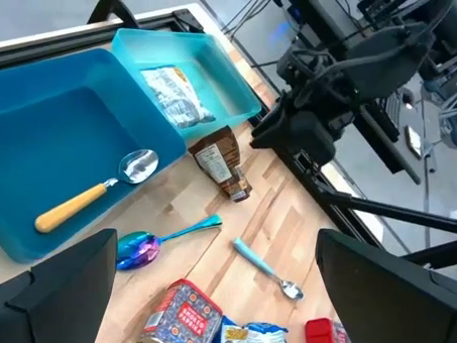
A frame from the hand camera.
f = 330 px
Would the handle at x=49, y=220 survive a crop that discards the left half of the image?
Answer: No.
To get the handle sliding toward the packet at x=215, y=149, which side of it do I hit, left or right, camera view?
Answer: Left.
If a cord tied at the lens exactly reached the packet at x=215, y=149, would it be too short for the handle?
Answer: No.
